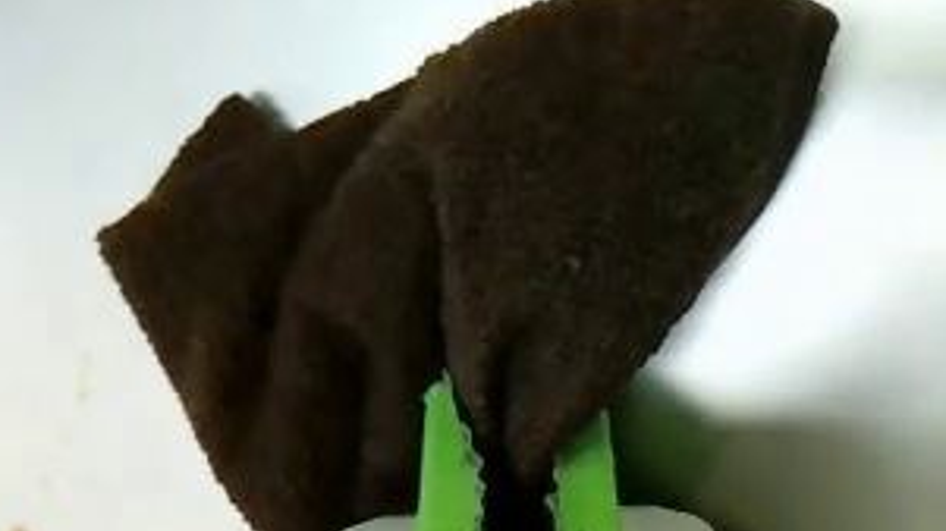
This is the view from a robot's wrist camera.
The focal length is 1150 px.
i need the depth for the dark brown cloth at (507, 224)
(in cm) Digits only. 13.7
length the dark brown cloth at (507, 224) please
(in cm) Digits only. 10.2
